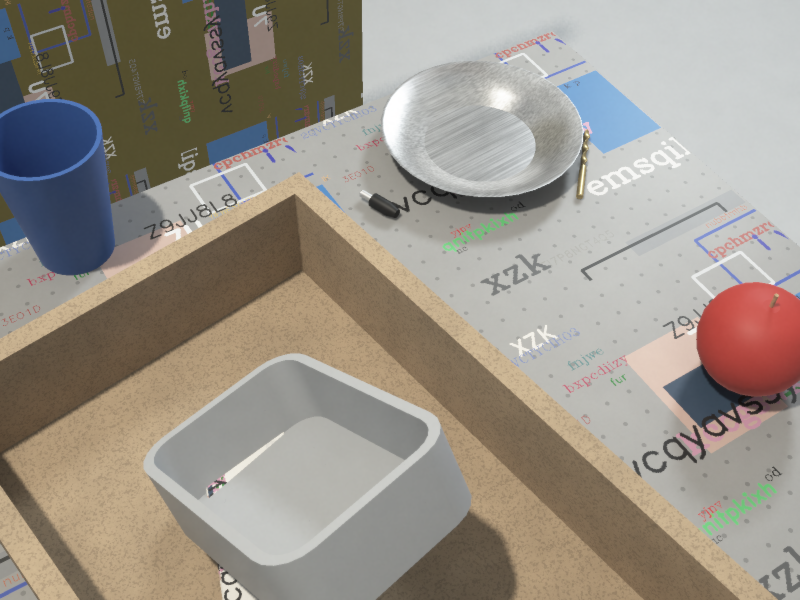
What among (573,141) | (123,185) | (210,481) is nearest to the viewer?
(210,481)

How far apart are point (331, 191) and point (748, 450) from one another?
0.333 metres

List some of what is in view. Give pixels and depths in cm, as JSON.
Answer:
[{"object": "cup", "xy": [62, 199], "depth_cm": 62.8}]

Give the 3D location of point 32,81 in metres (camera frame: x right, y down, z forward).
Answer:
(-0.364, -0.217, 1.025)

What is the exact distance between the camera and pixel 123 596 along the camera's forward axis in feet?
1.803

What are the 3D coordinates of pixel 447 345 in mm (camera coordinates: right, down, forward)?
(27, 26, 582)

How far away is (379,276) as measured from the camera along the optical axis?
605 millimetres

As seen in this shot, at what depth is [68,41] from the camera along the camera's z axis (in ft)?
3.333

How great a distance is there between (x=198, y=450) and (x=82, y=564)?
9.4 centimetres

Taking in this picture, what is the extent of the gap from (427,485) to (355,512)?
0.123 ft

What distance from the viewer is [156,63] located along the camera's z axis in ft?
3.580

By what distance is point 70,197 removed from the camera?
63.0 centimetres

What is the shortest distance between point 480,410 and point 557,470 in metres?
0.060

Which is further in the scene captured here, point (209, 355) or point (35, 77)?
point (35, 77)

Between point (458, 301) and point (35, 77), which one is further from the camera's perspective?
point (35, 77)

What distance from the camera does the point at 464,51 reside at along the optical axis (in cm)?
199.3

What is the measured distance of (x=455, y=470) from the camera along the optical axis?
0.462 meters

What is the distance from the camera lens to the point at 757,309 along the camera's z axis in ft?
1.979
